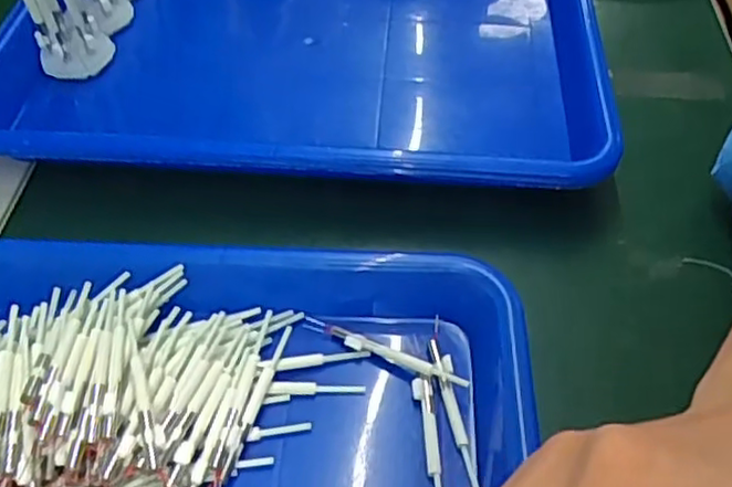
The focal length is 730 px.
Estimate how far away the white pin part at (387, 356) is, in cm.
30.4
